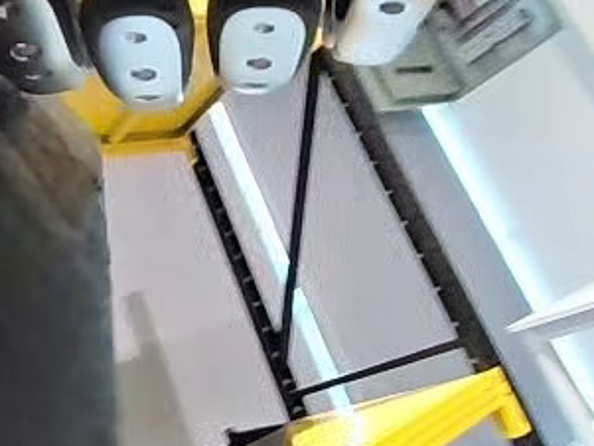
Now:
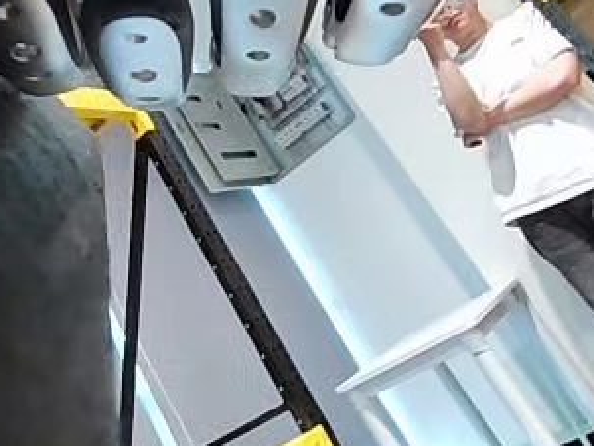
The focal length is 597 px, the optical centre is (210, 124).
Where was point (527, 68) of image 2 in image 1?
out of view
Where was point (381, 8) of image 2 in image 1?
on the gripper
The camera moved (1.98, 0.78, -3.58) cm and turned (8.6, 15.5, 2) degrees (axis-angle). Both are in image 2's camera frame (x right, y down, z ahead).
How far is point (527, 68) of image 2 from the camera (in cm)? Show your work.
Match in image 1: out of view, so can't triangulate
Depth by eye ~ 158.7 cm
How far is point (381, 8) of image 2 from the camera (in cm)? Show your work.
Match in image 1: it moves with the camera, so can't triangulate
Depth by eye ~ 9.2 cm
